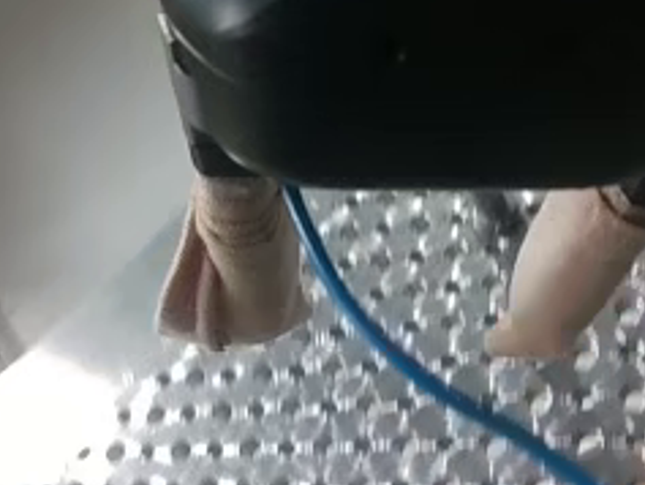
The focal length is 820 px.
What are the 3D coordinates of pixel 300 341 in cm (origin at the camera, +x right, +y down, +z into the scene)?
(-0.8, 3.6, 29.9)

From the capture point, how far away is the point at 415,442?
0.261 m

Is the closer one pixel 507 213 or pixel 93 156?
pixel 507 213

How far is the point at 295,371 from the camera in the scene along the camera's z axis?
293mm

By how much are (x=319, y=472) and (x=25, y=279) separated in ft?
4.103

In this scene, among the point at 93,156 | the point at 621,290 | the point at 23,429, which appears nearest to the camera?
the point at 621,290

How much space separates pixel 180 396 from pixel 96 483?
43mm

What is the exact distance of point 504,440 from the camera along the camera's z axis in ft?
0.813

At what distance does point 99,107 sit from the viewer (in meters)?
1.570

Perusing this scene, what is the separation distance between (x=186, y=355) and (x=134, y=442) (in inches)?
1.44

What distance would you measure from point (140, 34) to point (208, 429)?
1452mm

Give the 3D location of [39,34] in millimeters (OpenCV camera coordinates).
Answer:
(-588, -433, 1776)

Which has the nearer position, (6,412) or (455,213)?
(455,213)

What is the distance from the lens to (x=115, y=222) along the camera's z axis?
1.407m

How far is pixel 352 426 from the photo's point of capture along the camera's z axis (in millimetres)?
273

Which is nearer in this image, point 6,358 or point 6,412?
point 6,412

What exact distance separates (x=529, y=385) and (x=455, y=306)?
1.53 inches

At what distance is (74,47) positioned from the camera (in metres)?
1.700

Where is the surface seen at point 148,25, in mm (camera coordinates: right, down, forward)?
(-336, -418, 1638)

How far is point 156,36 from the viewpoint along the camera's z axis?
161.0 cm

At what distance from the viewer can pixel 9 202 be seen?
1.529 meters

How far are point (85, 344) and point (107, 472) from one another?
0.059 m

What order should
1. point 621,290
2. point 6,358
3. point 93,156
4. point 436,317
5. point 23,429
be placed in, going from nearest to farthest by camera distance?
1. point 621,290
2. point 436,317
3. point 23,429
4. point 6,358
5. point 93,156
